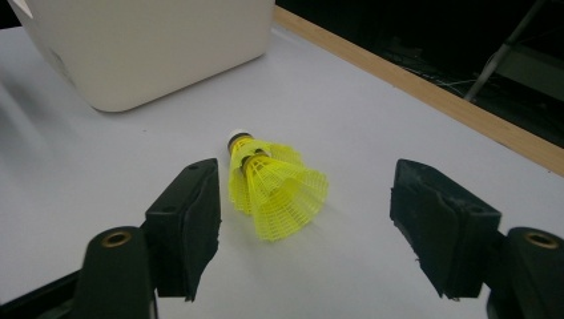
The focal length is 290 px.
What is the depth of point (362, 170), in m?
0.285
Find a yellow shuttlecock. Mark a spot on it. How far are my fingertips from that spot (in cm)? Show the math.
Where the fingertips would meet: at (304, 176), depth ≈ 11.2 cm
Yellow shuttlecock: at (270, 173), depth ≈ 21.0 cm
Forward = object depth − fingertip depth = 21.0 − 11.2 = 9.8 cm
Right of the fingertips ≈ -1.7 cm
Down from the fingertips ≈ 0.4 cm
Total distance = √(forward² + right² + down²) = √(9.8² + (-1.7)² + 0.4²) = 10.0 cm
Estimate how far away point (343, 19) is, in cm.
143.9
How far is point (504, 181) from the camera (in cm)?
30.0
